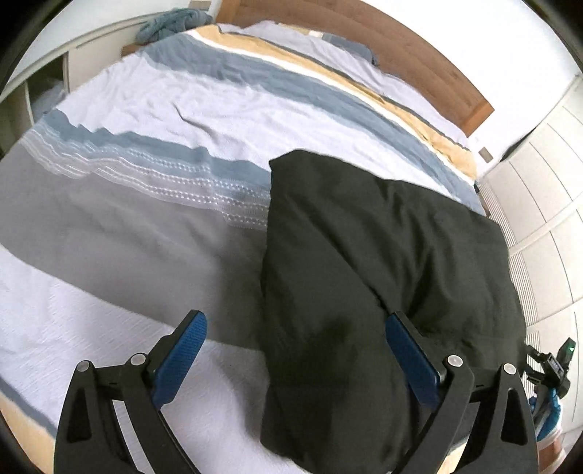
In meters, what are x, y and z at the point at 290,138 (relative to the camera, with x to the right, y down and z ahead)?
(-0.008, -0.206, 0.379)

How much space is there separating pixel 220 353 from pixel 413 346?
0.173 m

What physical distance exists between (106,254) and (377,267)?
0.268 metres

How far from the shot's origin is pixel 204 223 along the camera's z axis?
0.791ft

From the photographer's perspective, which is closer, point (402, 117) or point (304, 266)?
point (304, 266)

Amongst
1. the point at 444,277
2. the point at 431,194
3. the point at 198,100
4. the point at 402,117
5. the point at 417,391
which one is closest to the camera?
the point at 417,391

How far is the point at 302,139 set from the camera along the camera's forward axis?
392mm

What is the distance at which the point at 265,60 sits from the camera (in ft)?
1.884

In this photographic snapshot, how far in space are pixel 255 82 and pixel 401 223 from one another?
1.734ft

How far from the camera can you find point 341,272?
0.159 metres

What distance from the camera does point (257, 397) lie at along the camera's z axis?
17.5cm

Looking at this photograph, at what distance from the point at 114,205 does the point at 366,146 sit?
0.534 metres

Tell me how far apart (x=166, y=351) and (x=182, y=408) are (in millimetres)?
144

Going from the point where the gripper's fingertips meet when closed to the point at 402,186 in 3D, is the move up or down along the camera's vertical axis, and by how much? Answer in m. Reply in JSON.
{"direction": "up", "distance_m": 0.098}

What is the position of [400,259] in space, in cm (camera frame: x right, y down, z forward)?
(8.8, 1.0, 16.6)

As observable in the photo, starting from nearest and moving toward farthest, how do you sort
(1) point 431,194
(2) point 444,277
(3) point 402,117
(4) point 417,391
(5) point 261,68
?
(4) point 417,391 < (2) point 444,277 < (1) point 431,194 < (5) point 261,68 < (3) point 402,117

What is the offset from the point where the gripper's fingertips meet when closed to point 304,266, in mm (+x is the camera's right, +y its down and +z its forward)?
(7, -21, 29)

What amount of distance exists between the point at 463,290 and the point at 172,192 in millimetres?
337

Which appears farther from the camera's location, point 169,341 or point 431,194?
point 431,194

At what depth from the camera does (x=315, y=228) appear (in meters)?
0.172

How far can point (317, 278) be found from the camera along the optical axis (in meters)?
0.155

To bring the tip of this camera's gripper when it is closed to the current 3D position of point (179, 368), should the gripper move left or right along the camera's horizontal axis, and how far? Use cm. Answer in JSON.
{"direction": "left", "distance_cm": 4.6}

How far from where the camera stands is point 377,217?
0.176m

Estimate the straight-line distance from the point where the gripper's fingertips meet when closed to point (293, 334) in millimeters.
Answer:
26

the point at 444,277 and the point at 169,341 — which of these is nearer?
the point at 169,341

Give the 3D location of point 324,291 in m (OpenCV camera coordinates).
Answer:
(0.021, 0.031, 0.151)

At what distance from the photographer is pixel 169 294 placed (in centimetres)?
19.0
